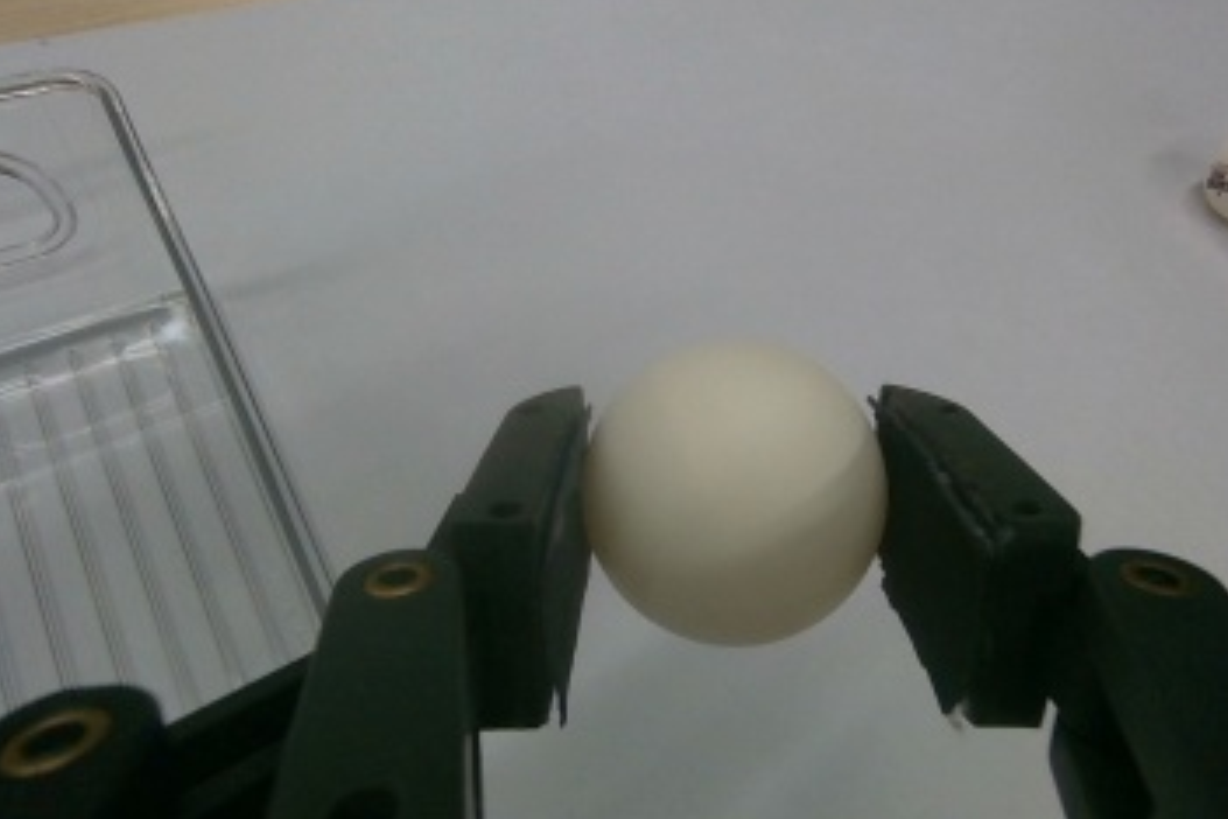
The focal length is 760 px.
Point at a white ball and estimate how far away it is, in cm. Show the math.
Pixel: (732, 488)
Edge pixels: (736, 344), (736, 642)
Apparent span = 642 - 344 = 298 px
Actual span ≈ 3.6 cm
Distance from the camera = focal length × actual span / apparent span = 760 × 3.6 / 298 = 9.2 cm
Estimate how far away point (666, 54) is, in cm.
30.7
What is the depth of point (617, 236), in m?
0.26
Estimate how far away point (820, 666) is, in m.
0.20
